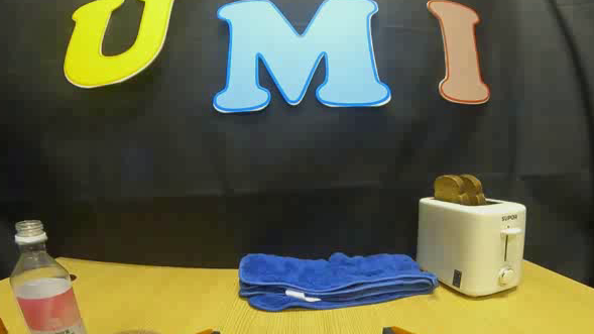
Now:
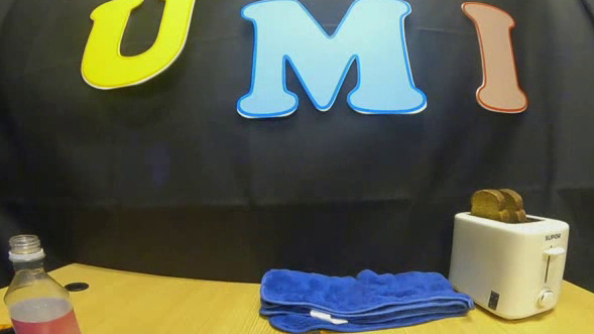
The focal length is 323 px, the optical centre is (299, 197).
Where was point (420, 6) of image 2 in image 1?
[387, 5]
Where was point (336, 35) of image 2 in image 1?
[306, 34]
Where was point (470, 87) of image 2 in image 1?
[433, 80]
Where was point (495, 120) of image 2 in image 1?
[458, 111]
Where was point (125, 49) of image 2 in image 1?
[106, 49]
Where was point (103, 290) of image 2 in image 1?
[90, 280]
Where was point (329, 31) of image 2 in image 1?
[299, 30]
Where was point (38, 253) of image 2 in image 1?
[42, 236]
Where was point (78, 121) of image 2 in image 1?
[60, 118]
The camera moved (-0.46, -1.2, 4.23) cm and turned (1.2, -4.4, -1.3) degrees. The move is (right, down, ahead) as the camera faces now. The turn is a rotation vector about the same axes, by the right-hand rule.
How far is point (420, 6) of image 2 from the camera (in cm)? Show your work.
Match in image 1: (387, 5)
Lens distortion: too large to triangulate
Estimated depth ≈ 59.6 cm
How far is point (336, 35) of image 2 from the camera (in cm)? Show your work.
Match in image 1: (306, 34)
Lens distortion: too large to triangulate
Estimated depth ≈ 60.2 cm
